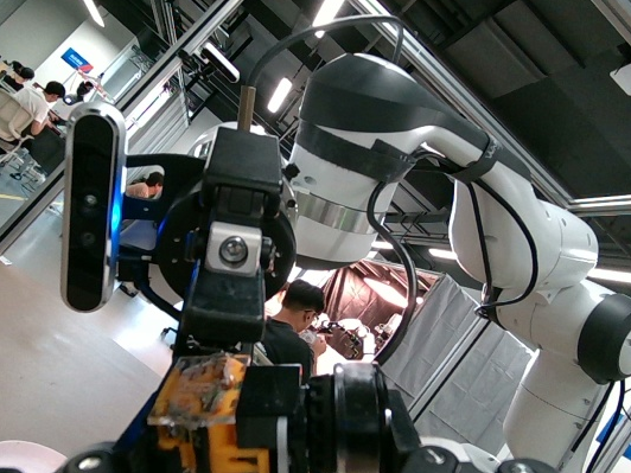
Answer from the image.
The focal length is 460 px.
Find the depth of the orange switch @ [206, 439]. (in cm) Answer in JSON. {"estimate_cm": 11.3}
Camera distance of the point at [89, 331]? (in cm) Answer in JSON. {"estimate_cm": 118.4}
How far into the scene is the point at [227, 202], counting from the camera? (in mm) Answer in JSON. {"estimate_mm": 161}
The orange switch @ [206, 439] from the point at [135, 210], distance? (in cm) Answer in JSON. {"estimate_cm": 12.2}
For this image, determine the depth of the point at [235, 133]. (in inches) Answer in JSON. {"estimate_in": 7.9}
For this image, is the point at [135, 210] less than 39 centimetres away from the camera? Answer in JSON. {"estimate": true}
